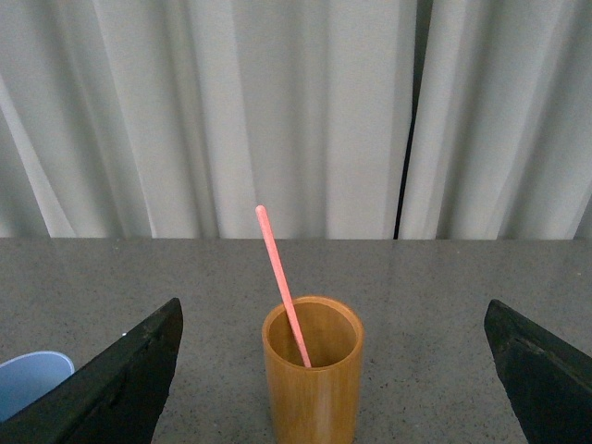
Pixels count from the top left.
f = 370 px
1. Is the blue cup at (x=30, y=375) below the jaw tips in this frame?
Yes.
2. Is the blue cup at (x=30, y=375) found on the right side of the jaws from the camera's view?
no
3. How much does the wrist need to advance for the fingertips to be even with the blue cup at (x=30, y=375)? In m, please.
0.127 m in the pointing direction.
